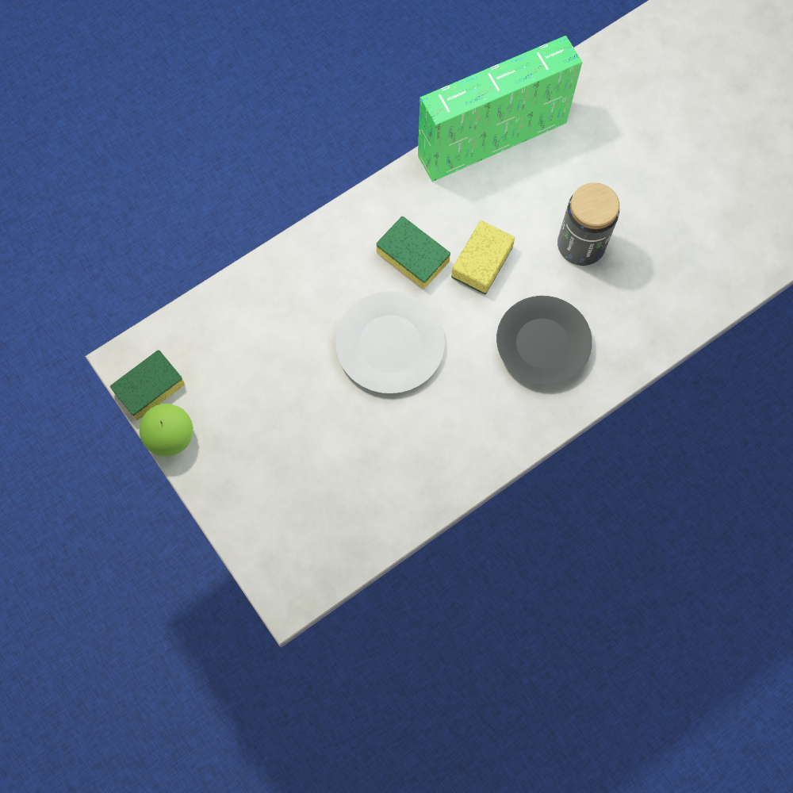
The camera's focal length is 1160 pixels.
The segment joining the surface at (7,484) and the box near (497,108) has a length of 5.0 feet.
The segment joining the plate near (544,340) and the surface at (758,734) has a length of 3.9 feet.
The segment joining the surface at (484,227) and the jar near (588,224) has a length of 0.6 feet.
